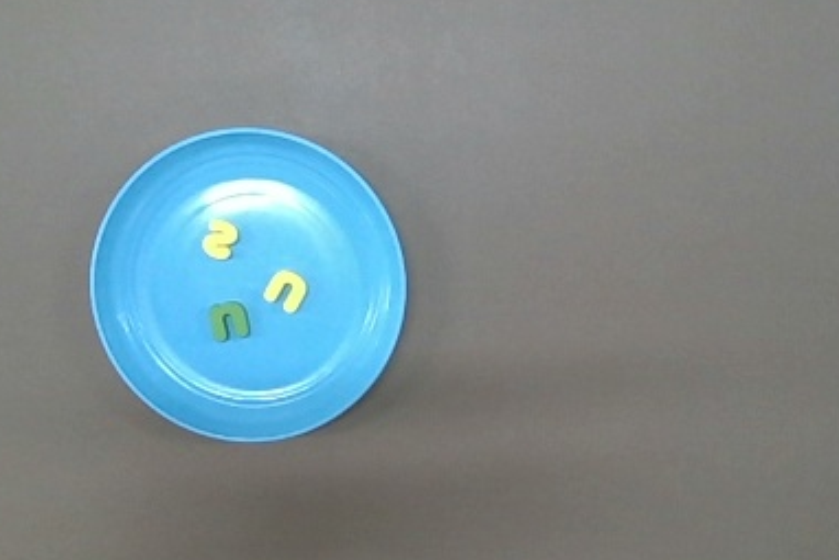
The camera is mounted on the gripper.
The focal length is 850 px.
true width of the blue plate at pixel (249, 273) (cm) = 19.7
